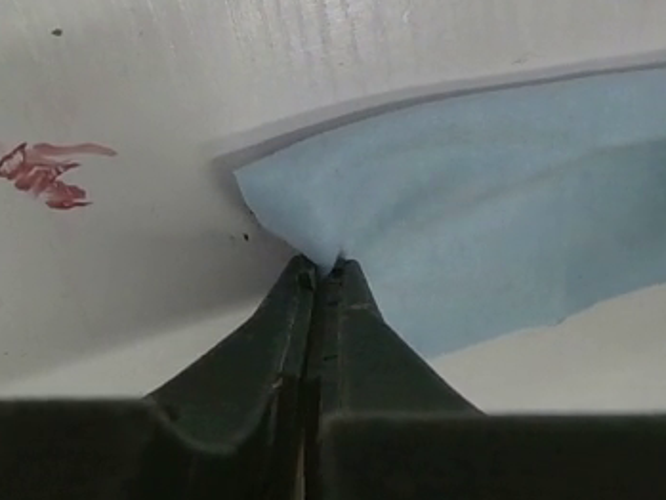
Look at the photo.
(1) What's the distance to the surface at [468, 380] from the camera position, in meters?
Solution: 0.19
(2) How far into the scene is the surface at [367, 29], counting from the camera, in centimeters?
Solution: 12
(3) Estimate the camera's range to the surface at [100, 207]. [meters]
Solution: 0.13
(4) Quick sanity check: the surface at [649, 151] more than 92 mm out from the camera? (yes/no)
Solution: Yes
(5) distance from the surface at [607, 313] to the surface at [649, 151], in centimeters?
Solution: 5
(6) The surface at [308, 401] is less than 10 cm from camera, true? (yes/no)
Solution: Yes
